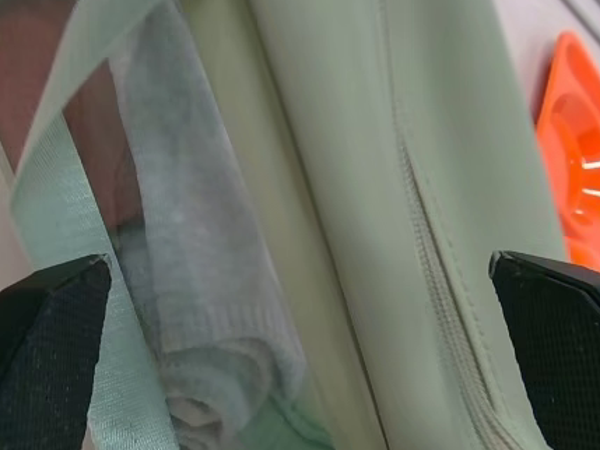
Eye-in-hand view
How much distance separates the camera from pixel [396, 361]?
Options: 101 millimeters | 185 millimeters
101 millimeters

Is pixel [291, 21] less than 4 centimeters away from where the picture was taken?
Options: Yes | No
No

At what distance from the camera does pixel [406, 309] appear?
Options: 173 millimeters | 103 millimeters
103 millimeters

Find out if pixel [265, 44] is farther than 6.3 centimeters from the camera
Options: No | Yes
Yes

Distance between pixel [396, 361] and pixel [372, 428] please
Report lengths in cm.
1.4 centimeters.

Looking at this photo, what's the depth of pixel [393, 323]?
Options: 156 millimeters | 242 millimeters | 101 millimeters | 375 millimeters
101 millimeters

